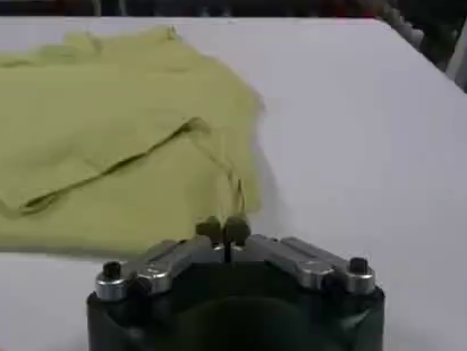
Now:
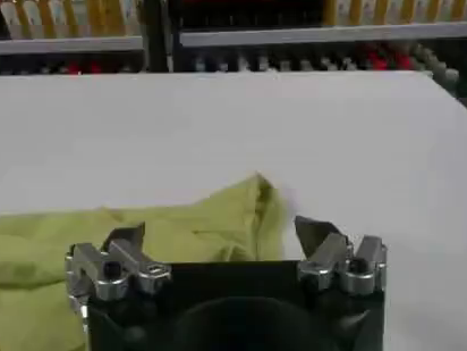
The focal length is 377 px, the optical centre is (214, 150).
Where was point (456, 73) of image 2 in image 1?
[421, 33]
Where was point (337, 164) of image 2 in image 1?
[279, 111]
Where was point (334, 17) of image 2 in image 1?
out of view
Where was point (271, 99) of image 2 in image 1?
[218, 45]
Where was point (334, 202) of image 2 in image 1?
[271, 151]
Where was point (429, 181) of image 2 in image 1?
[376, 129]
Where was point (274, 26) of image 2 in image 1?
out of view
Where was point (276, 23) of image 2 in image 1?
out of view
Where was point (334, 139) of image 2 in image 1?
[281, 86]
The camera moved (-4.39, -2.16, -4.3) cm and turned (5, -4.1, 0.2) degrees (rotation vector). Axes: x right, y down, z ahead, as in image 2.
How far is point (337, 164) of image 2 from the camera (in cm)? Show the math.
In image 1: (279, 111)
Lens distortion: small
Without the rotation = (279, 111) rotated by (-5, 4.1, -0.2) degrees = (307, 143)
Shift in x = 307 − 337 = -30 px
Pixels from centre = 307 − 214 = 93 px
Depth = (focal length × move right − pixels from centre × move ahead) ÷ shift = (377 × (-4.39) − 93 × (-4.3)) ÷ (-30) = (-1655.03 − (-399.9)) ÷ (-30) = -1255.13 ÷ (-30) = 41.8 cm
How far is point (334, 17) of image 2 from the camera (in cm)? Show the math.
In image 1: out of view, so can't triangulate
Depth by eye ≈ 110.2 cm
